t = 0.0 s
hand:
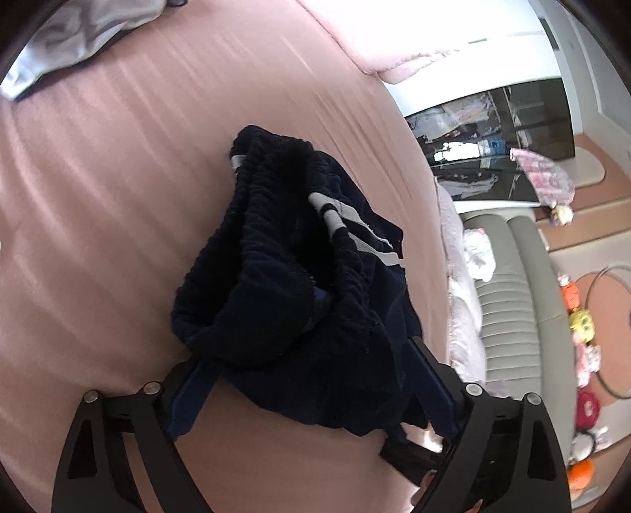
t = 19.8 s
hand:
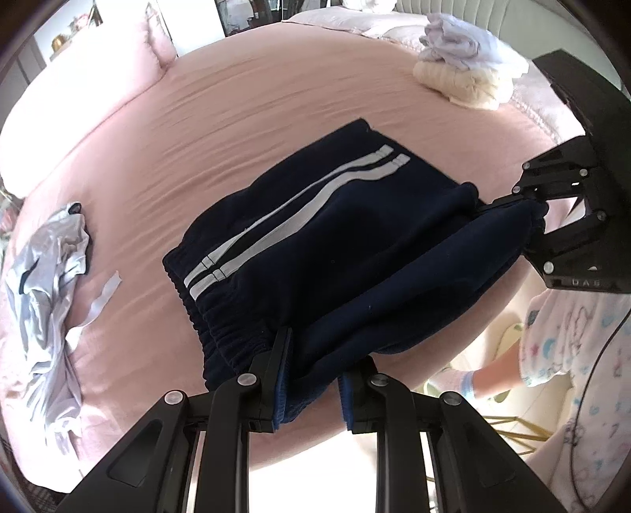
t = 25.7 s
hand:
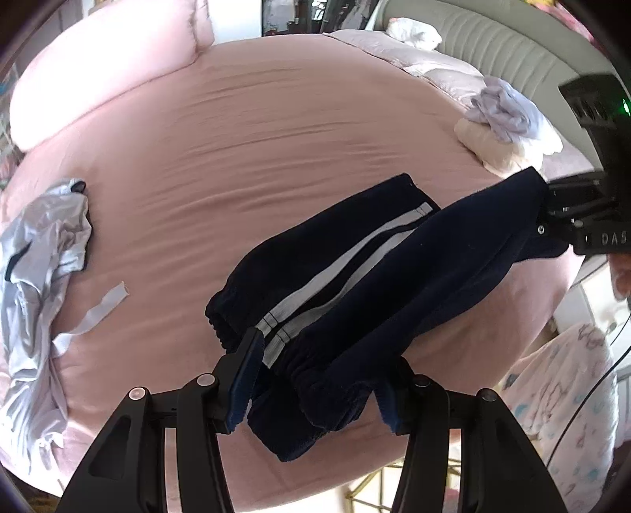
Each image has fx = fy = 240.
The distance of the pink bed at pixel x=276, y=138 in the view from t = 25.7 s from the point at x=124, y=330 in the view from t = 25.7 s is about 10.5 in.
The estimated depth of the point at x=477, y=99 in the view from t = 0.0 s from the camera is 45.1 in.
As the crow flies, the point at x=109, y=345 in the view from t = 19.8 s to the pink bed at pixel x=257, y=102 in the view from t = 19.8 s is 14.0 in.
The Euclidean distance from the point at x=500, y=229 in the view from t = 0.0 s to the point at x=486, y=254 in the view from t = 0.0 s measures 10.9 in.
